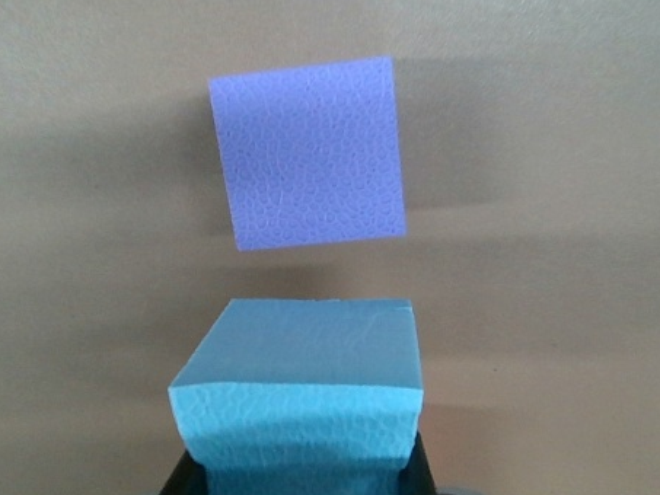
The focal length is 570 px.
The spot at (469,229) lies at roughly 25cm from the camera.
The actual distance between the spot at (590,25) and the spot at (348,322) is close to 16cm.
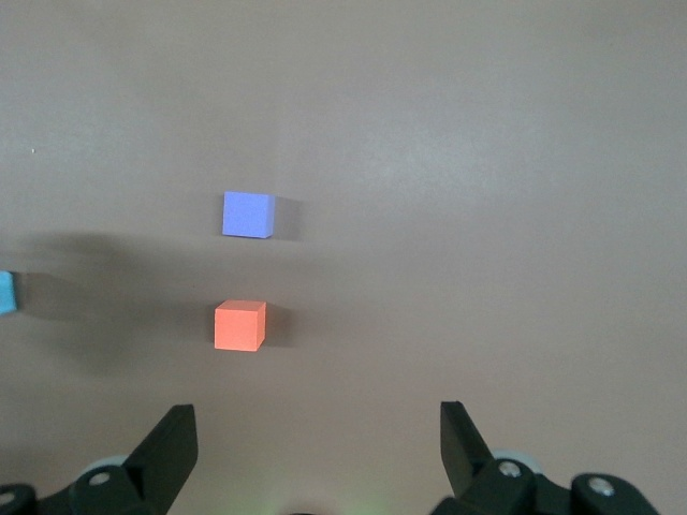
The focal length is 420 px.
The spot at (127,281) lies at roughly 65cm from the camera.
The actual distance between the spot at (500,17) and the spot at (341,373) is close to 58cm.
